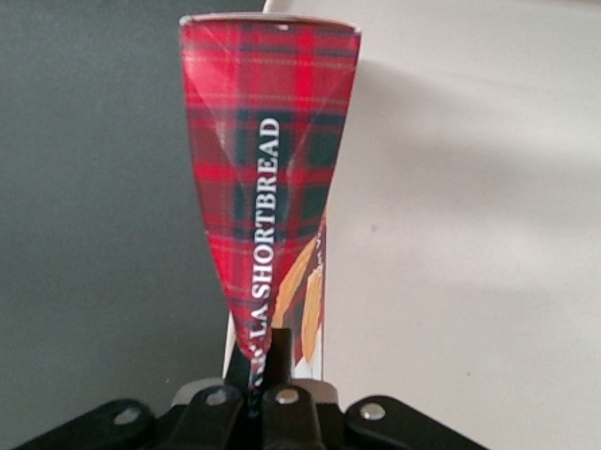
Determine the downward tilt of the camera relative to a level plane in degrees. roughly 74°
